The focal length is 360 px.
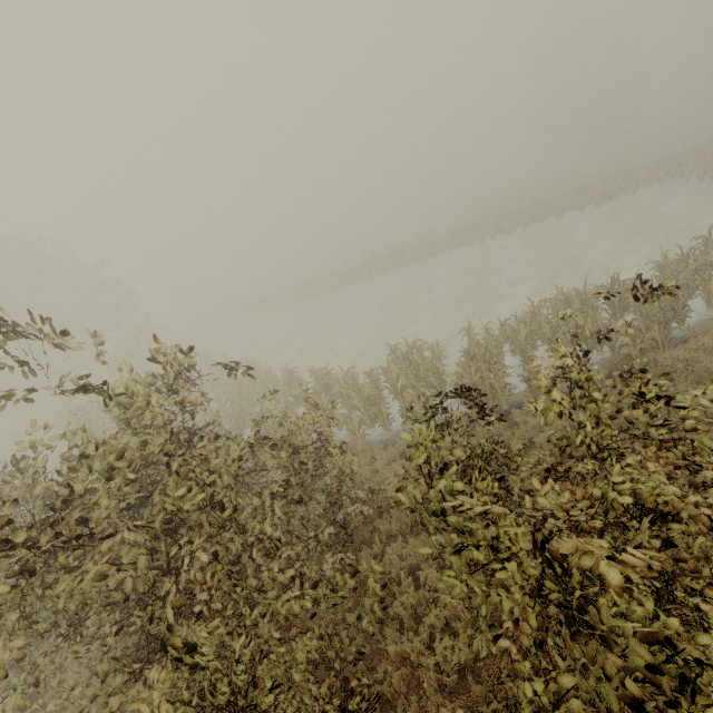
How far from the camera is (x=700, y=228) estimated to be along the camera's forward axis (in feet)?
61.7

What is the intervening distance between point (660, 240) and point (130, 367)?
25.7m

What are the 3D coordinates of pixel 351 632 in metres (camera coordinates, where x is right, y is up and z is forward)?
(-0.10, -5.36, 6.93)

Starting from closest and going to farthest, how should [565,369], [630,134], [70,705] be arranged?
[565,369] < [70,705] < [630,134]

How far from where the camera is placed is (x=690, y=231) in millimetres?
19078

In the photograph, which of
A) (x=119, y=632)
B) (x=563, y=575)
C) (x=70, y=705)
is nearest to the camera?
(x=563, y=575)

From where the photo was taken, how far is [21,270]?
80.8 ft

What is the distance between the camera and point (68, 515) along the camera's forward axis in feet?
12.0

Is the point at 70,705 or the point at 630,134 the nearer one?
the point at 70,705

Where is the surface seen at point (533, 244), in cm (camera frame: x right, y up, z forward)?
(1394, 884, 2814)

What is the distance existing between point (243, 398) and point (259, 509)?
13.2 metres

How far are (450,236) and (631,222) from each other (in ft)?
55.7

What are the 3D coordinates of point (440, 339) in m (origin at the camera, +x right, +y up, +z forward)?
(4.52, 0.93, 19.14)

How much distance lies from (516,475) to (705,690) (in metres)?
3.03

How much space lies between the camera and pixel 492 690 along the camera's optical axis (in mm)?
5484

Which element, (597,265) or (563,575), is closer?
(563,575)

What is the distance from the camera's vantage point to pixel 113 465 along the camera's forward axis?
357 cm

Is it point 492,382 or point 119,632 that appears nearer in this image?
point 119,632

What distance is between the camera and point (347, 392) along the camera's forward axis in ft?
46.7

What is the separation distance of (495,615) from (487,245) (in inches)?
1285
